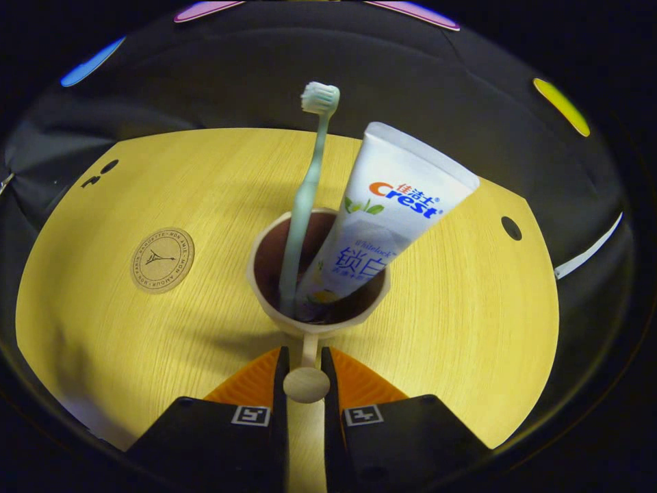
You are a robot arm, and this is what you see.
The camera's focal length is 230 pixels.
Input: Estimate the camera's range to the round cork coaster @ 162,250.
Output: 7.3 inches.
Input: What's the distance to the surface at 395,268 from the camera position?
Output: 8.2 inches.
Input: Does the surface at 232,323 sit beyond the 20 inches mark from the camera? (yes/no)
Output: No.
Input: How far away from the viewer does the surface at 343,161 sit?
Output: 11.3 inches.
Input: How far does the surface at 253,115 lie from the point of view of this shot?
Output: 11.2 inches.
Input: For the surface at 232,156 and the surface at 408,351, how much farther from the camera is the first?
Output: 4.2 inches.
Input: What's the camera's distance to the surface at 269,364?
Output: 4.3 inches.
